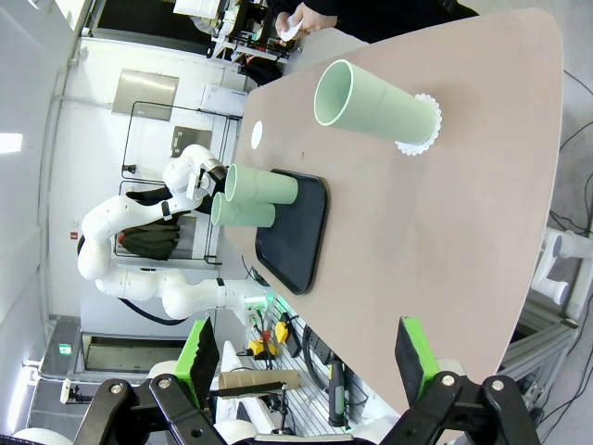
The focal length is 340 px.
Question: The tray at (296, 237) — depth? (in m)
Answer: 0.780 metres

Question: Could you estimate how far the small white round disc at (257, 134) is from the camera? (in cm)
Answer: 110.7 centimetres

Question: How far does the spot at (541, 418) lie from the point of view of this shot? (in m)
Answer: 0.840 metres

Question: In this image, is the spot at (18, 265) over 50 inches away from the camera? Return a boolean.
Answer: true

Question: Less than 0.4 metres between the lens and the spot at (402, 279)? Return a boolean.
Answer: false

